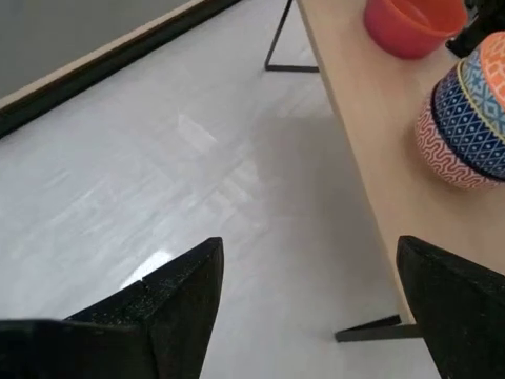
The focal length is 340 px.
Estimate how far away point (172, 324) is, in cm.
6.8
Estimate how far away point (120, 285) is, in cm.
35.2
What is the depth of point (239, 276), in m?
0.395
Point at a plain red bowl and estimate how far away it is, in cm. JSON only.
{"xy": [410, 25], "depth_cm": 35.7}
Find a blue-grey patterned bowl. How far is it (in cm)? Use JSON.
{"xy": [471, 138], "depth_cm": 27.5}
